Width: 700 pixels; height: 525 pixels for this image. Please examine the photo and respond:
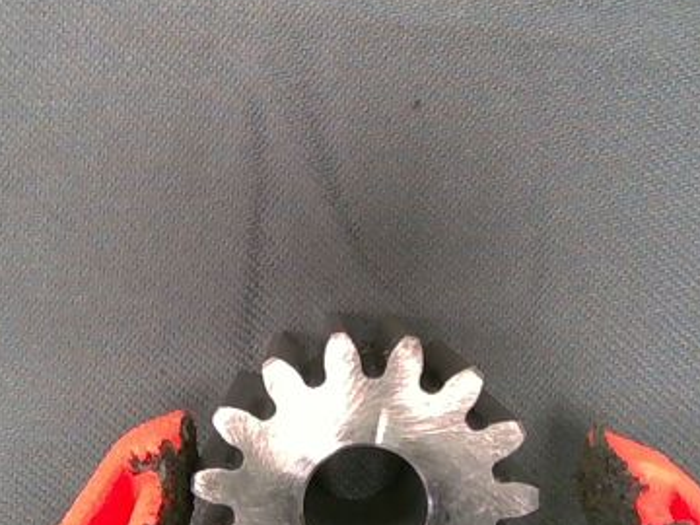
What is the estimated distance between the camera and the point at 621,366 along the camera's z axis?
0.118 m

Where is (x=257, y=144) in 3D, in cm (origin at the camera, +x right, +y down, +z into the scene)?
(-1.4, -1.8, 11.3)

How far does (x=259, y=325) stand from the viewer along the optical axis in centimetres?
11.5

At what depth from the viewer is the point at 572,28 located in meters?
0.115

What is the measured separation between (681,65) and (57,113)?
3.70 inches

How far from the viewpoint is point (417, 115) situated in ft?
0.375

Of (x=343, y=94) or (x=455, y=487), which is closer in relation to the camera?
(x=455, y=487)

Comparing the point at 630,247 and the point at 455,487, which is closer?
the point at 455,487

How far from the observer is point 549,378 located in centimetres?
11.7

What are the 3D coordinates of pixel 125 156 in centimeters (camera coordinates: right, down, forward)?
(-3.4, -1.6, 11.2)

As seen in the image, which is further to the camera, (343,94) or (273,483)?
(343,94)

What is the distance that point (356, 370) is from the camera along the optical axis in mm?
90

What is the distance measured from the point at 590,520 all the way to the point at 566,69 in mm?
64

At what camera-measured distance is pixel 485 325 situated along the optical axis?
0.116 metres

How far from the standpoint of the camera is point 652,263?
4.62 inches

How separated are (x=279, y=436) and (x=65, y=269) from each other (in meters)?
0.046

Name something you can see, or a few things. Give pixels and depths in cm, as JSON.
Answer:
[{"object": "smaller gear", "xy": [362, 504], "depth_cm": 11.3}]

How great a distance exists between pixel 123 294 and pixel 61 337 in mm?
12
